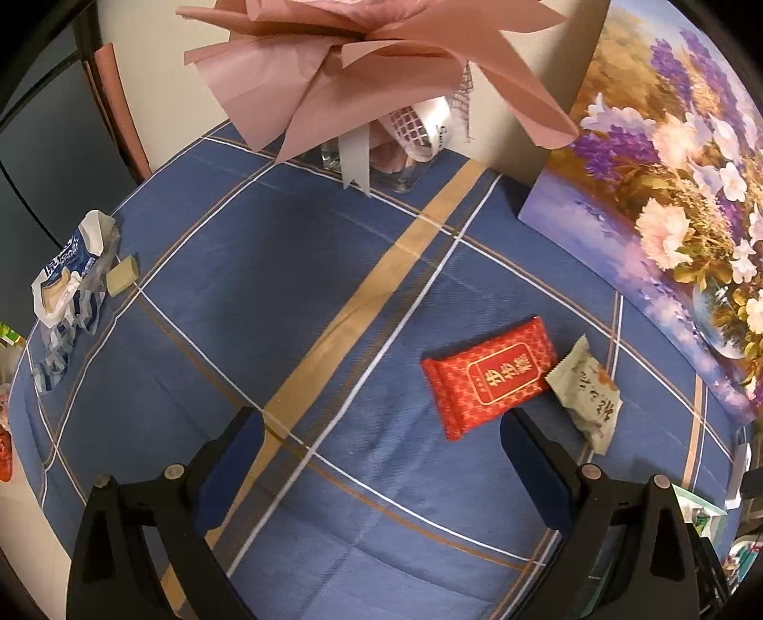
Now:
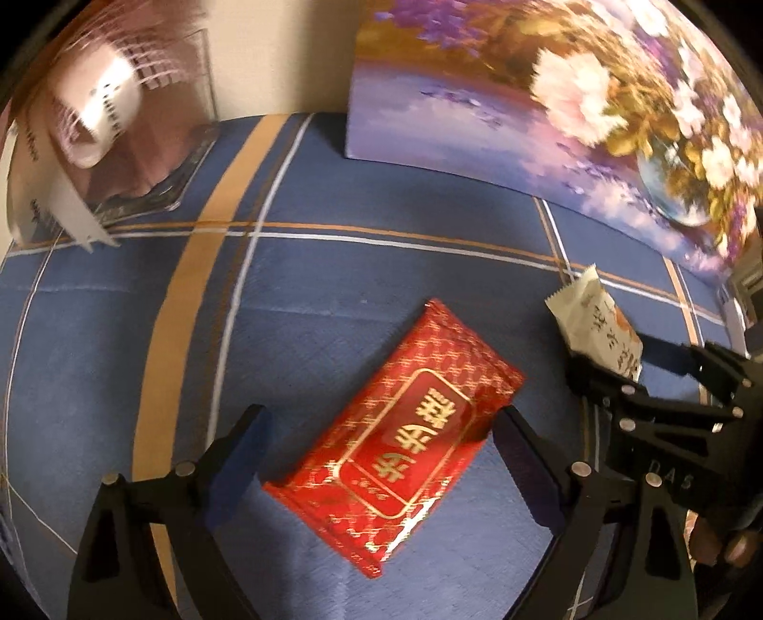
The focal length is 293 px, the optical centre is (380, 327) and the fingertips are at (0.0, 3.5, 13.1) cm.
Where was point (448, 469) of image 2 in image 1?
[517, 395]
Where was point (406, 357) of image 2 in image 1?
[517, 334]
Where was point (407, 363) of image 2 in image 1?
[517, 336]
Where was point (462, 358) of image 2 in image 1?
[542, 348]
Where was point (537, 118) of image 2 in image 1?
[634, 241]
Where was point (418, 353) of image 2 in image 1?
[524, 335]
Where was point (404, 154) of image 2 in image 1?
[549, 232]
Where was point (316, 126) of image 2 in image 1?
[503, 186]
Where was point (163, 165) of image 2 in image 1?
[407, 162]
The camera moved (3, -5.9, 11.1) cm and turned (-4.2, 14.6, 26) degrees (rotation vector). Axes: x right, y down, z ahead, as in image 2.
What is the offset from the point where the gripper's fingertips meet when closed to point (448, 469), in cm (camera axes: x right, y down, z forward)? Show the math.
Match in image 1: (517, 395)
Lens distortion: too large to triangulate
Depth by eye ~ 10.5 cm
Right of the camera ~ 2.7 cm
Down from the camera ~ 5.7 cm
Offset = (right, down, depth) - fingertips = (2.7, 5.7, 10.5) - (0.0, 3.5, 13.1) = (2.7, 2.2, -2.6) cm
Between the fingers? maybe
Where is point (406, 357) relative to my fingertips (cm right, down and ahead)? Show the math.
Match in image 1: (517, 334)
Lens distortion: too large to triangulate
Depth by eye ~ 12.2 cm
Right of the camera = (x - centre x) * depth / focal length = (406 - 380) * 12.2 / 293 = 1.1 cm
Down from the camera = (y - centre y) * depth / focal length = (357 - 327) * 12.2 / 293 = 1.2 cm
Offset = (right, down, depth) - fingertips = (1.1, 1.2, 12.2) - (0.0, 3.5, 13.1) = (1.1, -2.3, -0.9) cm
Between the fingers? no
